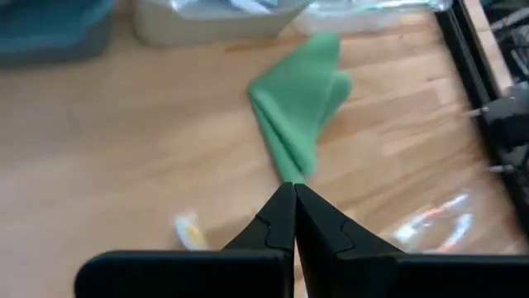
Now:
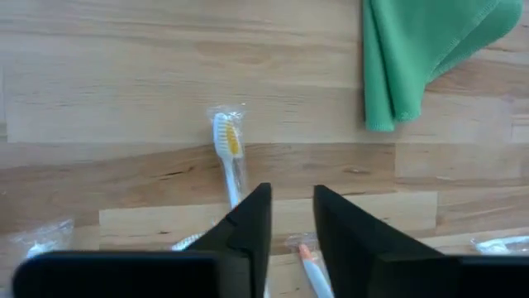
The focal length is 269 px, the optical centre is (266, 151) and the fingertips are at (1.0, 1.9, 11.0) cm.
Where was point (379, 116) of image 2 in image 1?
[292, 175]
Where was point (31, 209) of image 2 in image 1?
out of view
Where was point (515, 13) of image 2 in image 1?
[348, 83]
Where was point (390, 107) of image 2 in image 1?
[297, 167]
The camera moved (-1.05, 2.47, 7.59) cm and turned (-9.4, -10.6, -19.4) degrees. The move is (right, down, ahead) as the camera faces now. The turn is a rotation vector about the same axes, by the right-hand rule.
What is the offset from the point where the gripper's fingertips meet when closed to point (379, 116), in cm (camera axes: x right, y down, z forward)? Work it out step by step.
Same point in image 1: (292, 175)
Lens distortion: small
Without the rotation = (292, 175) rotated by (9.4, 10.6, 19.4) degrees = (340, 148)
Parallax in x = 340 - 379 = -39 px
Pixels from centre = 340 - 266 = 74 px
Depth = (focal length * move right - pixels from centre * move ahead) / parallax = (269 * (-1.05) - 74 * 7.59) / (-39) = (-282.45 - 561.66) / (-39) = -844.11 / (-39) = 21.6 cm
Right of the camera = (x - centre x) * depth / focal length = (379 - 266) * 21.6 / 269 = 9.1 cm
Down from the camera = (y - centre y) * depth / focal length = (116 - 151) * 21.6 / 269 = -2.8 cm
Offset = (right, down, depth) - fingertips = (9.1, -2.8, 21.6) - (1.0, 1.9, 11.0) = (8.1, -4.7, 10.6) cm
Would closing now pinch that exact spot? no
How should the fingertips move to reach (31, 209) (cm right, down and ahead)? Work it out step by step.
Same point in image 1: out of view, so can't triangulate
Depth ~ 16.4 cm
Right of the camera ~ -14.5 cm
Down from the camera ~ 3.6 cm
Offset = (right, down, depth) - fingertips = (-14.5, 3.6, 16.4) - (1.0, 1.9, 11.0) = (-15.5, 1.7, 5.4) cm
Would closing now pinch that exact spot? no
